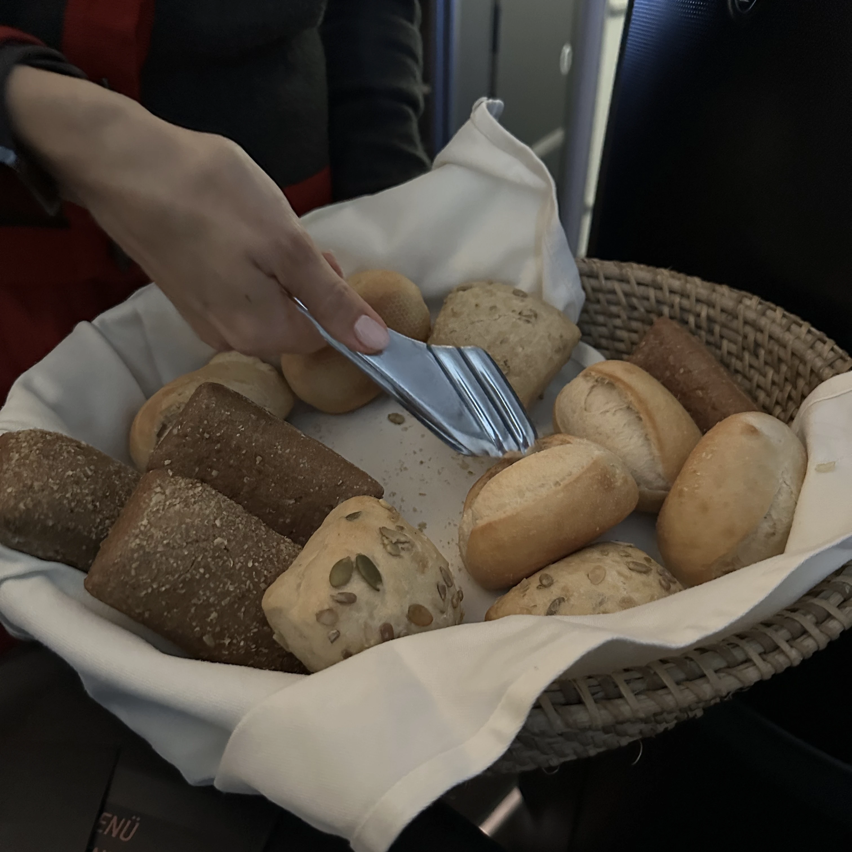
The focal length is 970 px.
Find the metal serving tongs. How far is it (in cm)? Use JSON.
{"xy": [446, 393], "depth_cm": 38.4}
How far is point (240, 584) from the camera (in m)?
0.332
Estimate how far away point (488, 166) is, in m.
0.454
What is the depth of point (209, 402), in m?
0.372
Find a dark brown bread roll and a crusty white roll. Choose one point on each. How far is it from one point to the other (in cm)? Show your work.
Dark brown bread roll: at (259, 462), depth: about 37.6 cm
Crusty white roll: at (360, 585), depth: about 31.0 cm
Difference in the image plane: about 5.7 cm
Depth difference = 37.6 - 31.0 = 6.6 cm
Distance = sqrt(difference in the image plane^2 + depth difference^2) = sqrt(5.7^2 + 6.6^2) = 8.7 cm
